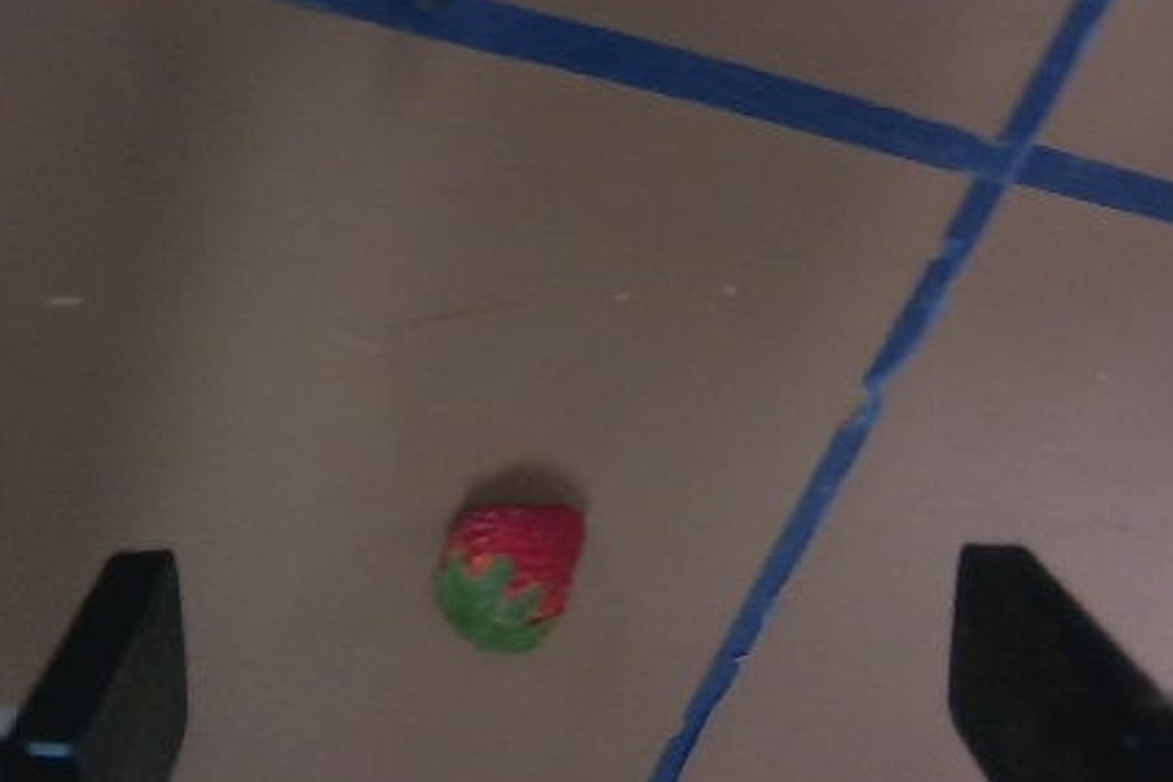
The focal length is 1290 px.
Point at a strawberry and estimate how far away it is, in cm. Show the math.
Pixel: (508, 565)
Edge pixels: (441, 555), (569, 588)
Span in the image = sqrt((569 - 441)**2 + (588 - 555)**2) = 132 px
Physical span ~ 3.3 cm
Depth = focal length * physical span / span in the image = 1290 * 3.3 / 132 = 32.2 cm
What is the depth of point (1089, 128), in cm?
28.9
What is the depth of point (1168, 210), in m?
0.306
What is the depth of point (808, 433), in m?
0.313
